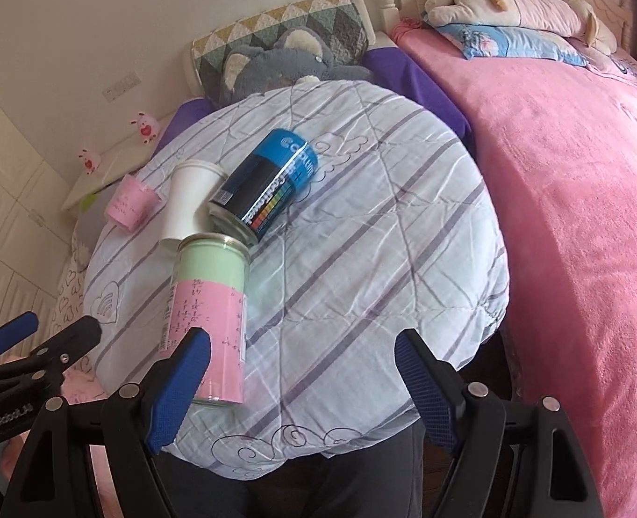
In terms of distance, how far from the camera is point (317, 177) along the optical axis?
0.991ft

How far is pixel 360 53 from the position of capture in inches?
32.69

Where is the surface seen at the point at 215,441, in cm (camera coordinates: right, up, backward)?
(-8.1, -14.8, -18.9)

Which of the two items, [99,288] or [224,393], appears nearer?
[224,393]

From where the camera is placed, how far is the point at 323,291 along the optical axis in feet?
0.760

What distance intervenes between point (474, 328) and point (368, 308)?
10.0cm

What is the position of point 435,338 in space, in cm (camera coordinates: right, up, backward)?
(8.6, -5.7, -19.3)

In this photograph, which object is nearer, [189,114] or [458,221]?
[458,221]

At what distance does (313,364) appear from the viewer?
0.662 ft

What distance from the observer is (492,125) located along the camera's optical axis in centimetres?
49.8

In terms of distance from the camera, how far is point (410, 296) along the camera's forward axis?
0.210 meters

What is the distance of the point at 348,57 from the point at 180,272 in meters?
0.985

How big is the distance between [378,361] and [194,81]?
117.9cm

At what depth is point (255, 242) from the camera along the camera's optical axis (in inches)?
10.53

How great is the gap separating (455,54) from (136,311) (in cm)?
105.1

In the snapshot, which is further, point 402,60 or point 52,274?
point 52,274

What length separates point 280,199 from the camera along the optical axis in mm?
264

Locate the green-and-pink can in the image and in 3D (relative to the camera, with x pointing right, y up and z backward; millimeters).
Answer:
(209, 317), at (-74, -40, -185)
